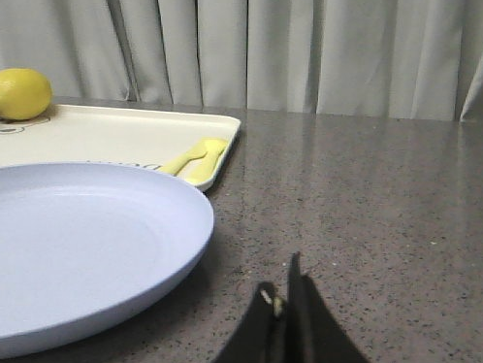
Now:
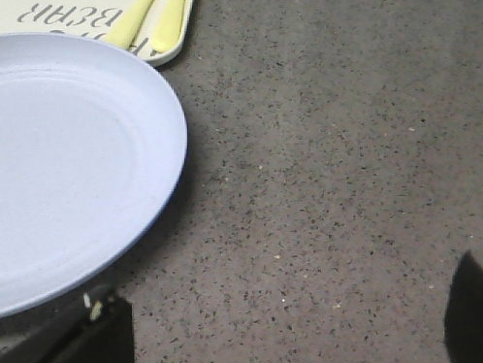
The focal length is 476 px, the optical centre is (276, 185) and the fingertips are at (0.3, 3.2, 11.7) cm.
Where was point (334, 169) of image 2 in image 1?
[359, 268]
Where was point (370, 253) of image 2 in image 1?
[407, 335]
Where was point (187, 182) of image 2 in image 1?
[210, 273]
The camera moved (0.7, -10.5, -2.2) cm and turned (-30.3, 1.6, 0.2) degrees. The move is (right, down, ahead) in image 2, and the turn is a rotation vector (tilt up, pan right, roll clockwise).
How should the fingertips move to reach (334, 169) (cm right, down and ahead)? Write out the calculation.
Match in image 1: (359, 268)
Lens distortion: small
Corrected for the turn = (359, 268) rotated by (30.3, -1.6, -0.2) degrees = (349, 8)
Disparity in y = 8 - 169 = -161 px
Pixels from centre = 8 - 185 = -177 px
Depth = (focal length * move down - pixels from centre * move ahead) / disparity = (476 * (-10.5) - (-177) * (-2.2)) / (-161) = (-4998 - 389.4) / (-161) = -5387.4 / (-161) = 33.5 cm
Right of the camera = (x - centre x) * depth / focal length = (334 - 276) * 33.5 / 476 = 4.1 cm
Down from the camera = (y - centre y) * depth / focal length = (169 - 185) * 33.5 / 476 = -1.1 cm
From the fingertips = (right, down, depth) - fingertips = (4.1, -1.1, 33.5) - (0.3, 3.2, 11.7) = (3.8, -4.3, 21.8) cm
Would closing now pinch that exact spot? no
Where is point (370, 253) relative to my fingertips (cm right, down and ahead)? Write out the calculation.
Match in image 1: (407, 335)
Lens distortion: small
Corrected for the turn = (407, 335) rotated by (30.3, -1.6, -0.2) degrees = (390, 76)
Disparity in y = 76 - 253 = -177 px
Pixels from centre = 76 - 185 = -109 px
Depth = (focal length * move down - pixels from centre * move ahead) / disparity = (476 * (-10.5) - (-109) * (-2.2)) / (-177) = (-4998 - 239.8) / (-177) = -5237.8 / (-177) = 29.6 cm
Right of the camera = (x - centre x) * depth / focal length = (370 - 276) * 29.6 / 476 = 5.8 cm
Down from the camera = (y - centre y) * depth / focal length = (253 - 185) * 29.6 / 476 = 4.2 cm
From the fingertips = (right, down, depth) - fingertips = (5.8, 4.2, 29.6) - (0.3, 3.2, 11.7) = (5.5, 1.0, 17.9) cm
Would closing now pinch that exact spot? no
